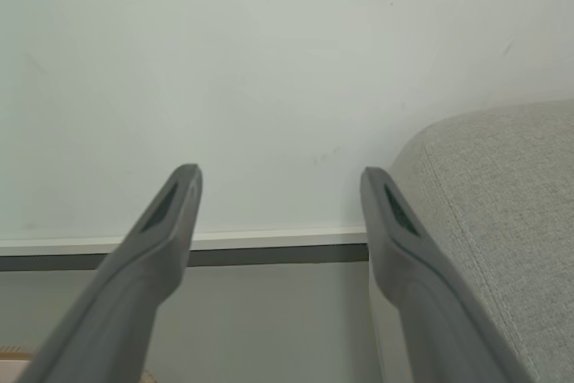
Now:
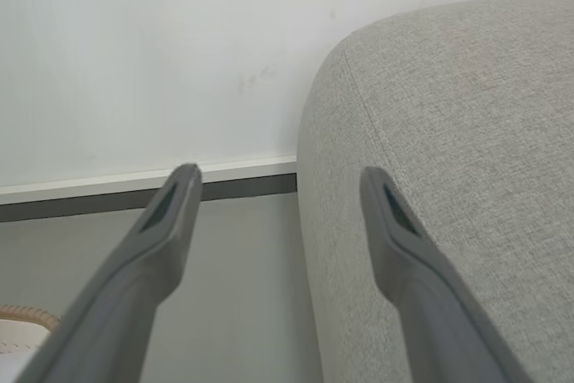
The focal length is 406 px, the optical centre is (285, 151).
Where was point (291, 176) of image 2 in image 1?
[361, 246]
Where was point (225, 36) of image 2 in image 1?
[302, 118]
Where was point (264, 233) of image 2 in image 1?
[328, 300]
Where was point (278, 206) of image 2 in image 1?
[346, 273]
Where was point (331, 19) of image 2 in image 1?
[400, 104]
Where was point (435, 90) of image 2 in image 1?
[510, 196]
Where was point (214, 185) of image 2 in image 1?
[281, 250]
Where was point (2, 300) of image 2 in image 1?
hidden
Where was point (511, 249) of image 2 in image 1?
out of view
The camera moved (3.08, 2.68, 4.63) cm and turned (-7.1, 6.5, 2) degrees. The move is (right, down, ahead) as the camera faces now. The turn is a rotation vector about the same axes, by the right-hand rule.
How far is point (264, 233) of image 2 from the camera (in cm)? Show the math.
In image 1: (328, 300)
Lens distortion: small
Corrected for the turn = (328, 300) rotated by (7.1, -6.5, -2) degrees = (285, 244)
Shift in x = 285 - 264 = 21 px
Pixels from centre = 285 - 285 = 0 px
Depth = (focal length * move right - pixels from centre * move ahead) / shift = (406 * 3.08 - 0 * 4.63) / 21 = (1250.48 - 0) / 21 = 1250.48 / 21 = 59.5 cm
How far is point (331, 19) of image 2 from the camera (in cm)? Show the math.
In image 1: (400, 104)
Lens distortion: small
Corrected for the turn = (400, 104) rotated by (7.1, -6.5, -2) degrees = (351, 51)
Shift in y = 51 - 19 = 32 px
Pixels from centre = 51 - 151 = -100 px
Depth = (focal length * move down - pixels from centre * move ahead) / shift = (406 * 2.68 - (-100) * 4.63) / 32 = (1088.08 - (-463)) / 32 = 1551.08 / 32 = 48.5 cm
